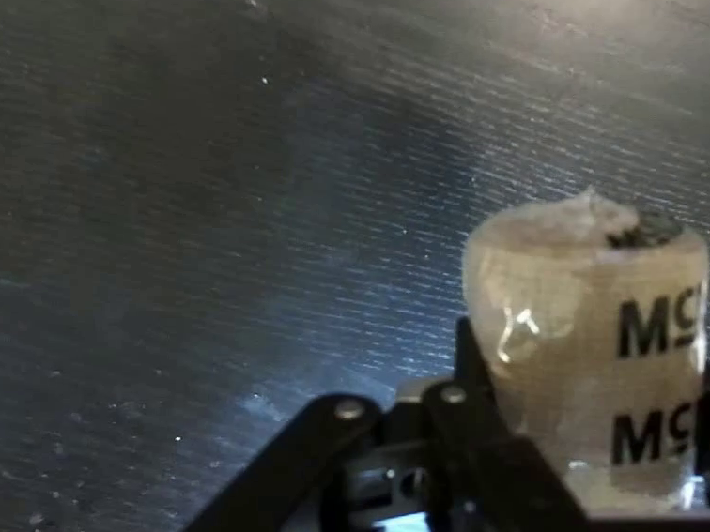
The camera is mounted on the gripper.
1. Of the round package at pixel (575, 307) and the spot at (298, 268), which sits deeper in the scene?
spot at (298, 268)
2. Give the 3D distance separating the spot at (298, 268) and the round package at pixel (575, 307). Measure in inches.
6.7
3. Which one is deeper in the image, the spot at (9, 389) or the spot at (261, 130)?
spot at (9, 389)
